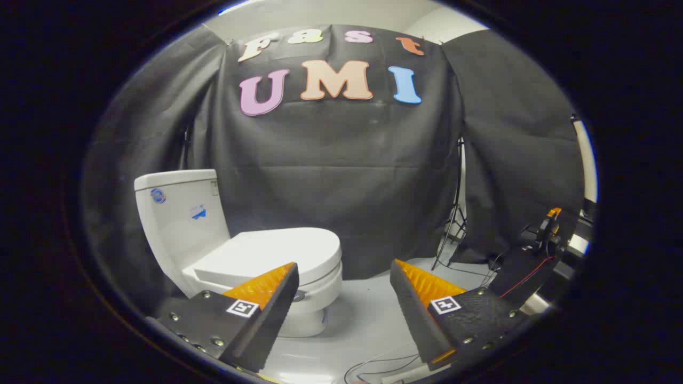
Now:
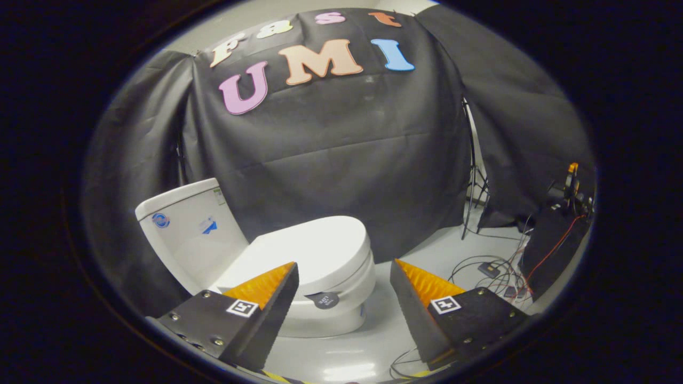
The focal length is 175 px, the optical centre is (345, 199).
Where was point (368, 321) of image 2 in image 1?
[328, 329]
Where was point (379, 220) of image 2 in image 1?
[354, 240]
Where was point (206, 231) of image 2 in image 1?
[195, 217]
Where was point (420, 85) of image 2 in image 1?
[421, 120]
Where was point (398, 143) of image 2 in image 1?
[387, 172]
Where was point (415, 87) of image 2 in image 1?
[417, 121]
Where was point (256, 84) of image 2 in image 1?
[274, 90]
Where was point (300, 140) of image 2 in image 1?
[300, 153]
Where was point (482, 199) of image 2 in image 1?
[458, 236]
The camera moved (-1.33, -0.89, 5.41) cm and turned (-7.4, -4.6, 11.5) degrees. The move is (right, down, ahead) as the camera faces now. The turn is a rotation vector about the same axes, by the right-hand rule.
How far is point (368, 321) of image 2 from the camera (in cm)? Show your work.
Same point in image 1: (328, 329)
Lens distortion: too large to triangulate
Depth by eye: about 53.2 cm
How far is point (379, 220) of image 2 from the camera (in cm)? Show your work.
Same point in image 1: (354, 240)
Lens distortion: too large to triangulate
Depth by eye: about 83.9 cm
